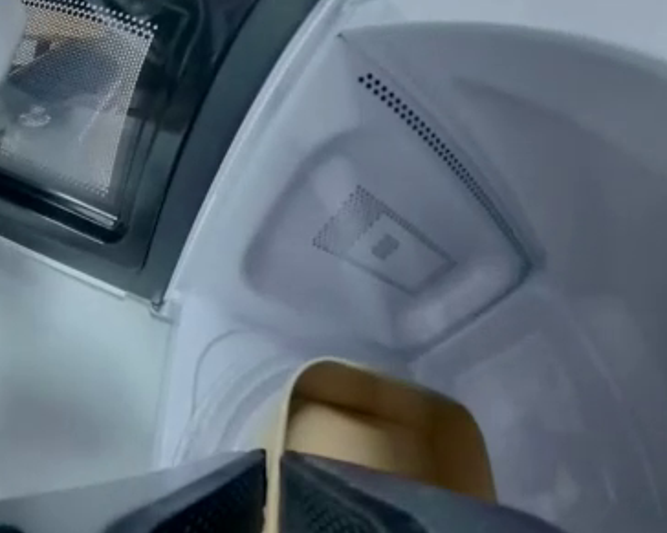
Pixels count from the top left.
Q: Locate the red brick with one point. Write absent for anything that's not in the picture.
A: absent
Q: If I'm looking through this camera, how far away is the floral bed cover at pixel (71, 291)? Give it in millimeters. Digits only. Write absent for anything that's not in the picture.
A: absent
